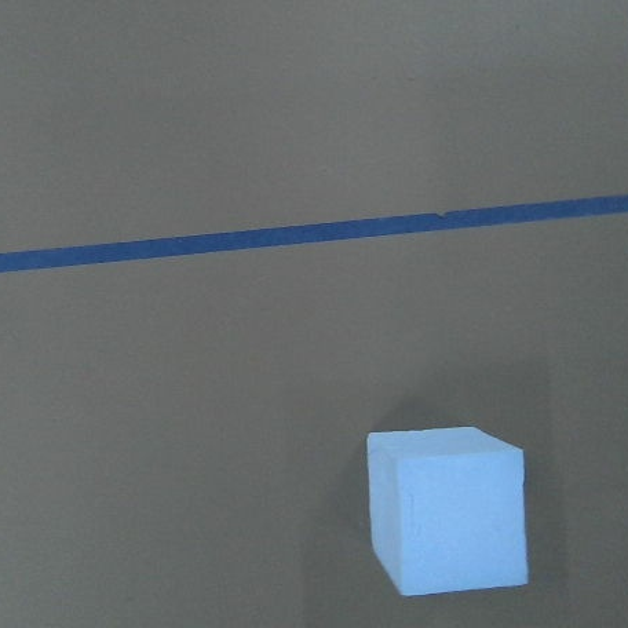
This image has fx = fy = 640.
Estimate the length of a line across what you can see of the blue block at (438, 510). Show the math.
Physical size ≈ 7.9 cm
Edges: (371, 515), (524, 505)
Size in the image = √((524 - 371)² + (515 - 505)²) = 153 px
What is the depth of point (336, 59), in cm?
36.1
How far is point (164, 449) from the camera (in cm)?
35.1
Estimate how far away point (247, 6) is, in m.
0.36
